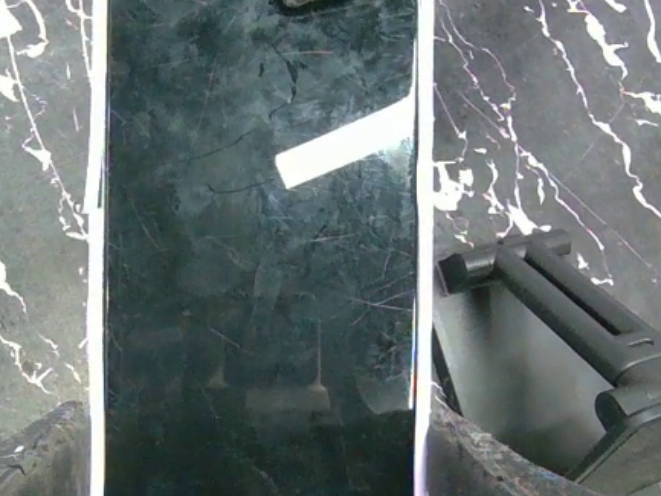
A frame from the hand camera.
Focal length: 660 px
Forward distance along the gripper's pointing direction, fingertips to the phone near x=257, y=199? Roughly is fine. Answer: Around 0.03 metres
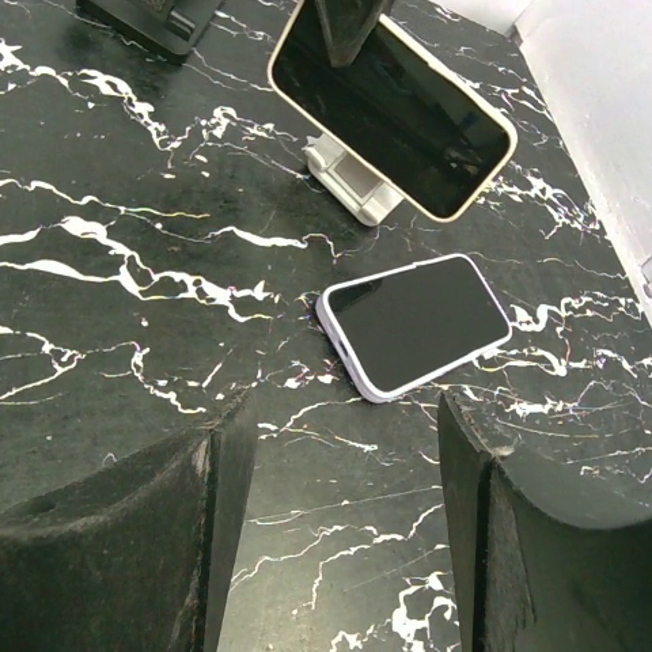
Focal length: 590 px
Forward distance along the gripper's pointing direction, fingertips to the white phone stand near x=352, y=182? Roughly is fine. Answer: Around 0.25 metres
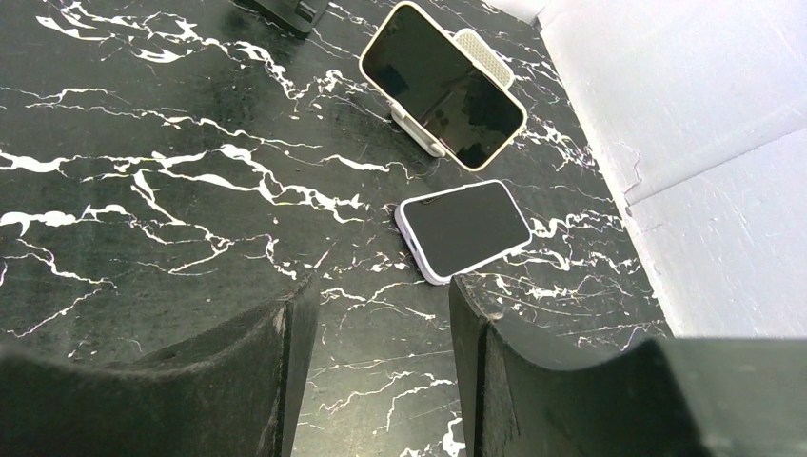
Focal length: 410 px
Forward distance along the gripper's pointing direction, fingertips to the white phone stand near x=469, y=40? Roughly is fine. Answer: Around 0.27 metres
